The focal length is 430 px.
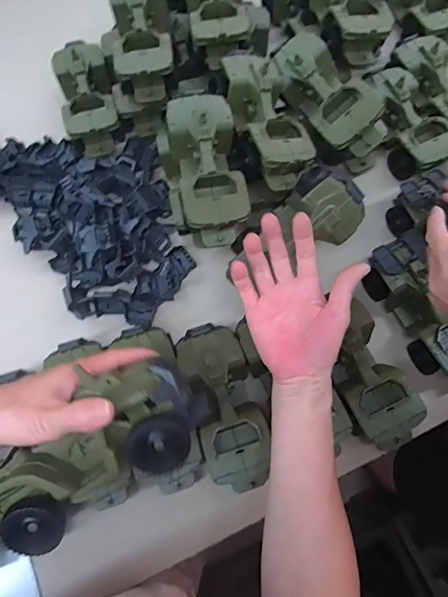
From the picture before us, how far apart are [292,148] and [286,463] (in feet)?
1.20

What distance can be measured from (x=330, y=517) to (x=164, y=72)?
0.56 m

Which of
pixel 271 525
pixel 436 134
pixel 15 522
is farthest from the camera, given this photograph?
pixel 436 134

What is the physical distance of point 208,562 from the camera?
1.11m

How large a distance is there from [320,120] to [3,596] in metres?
0.93

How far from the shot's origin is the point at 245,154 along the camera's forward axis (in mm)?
548

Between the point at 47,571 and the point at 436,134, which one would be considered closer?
the point at 47,571

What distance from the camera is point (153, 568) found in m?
0.50

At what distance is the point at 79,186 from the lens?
23.49 inches

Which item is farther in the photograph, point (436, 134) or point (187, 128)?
point (436, 134)

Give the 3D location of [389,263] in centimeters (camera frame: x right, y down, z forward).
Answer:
(21.1, -4.5, 54.7)

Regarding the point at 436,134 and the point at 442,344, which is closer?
the point at 442,344

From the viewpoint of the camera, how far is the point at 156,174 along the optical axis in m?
0.67

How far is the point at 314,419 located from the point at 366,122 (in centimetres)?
37.2

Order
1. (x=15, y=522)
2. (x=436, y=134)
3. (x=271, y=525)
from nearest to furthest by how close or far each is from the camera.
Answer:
(x=15, y=522) < (x=271, y=525) < (x=436, y=134)

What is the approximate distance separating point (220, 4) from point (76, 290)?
43.9cm

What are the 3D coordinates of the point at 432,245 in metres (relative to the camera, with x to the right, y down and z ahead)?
(0.195, -0.049, 0.402)

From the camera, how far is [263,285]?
40.1 cm

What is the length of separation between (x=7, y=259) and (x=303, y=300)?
44.0 centimetres

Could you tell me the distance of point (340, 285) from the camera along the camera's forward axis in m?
0.37

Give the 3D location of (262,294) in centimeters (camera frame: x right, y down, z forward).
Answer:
(3.6, -0.4, 39.9)

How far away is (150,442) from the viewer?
1.009 ft

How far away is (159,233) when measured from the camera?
624 millimetres
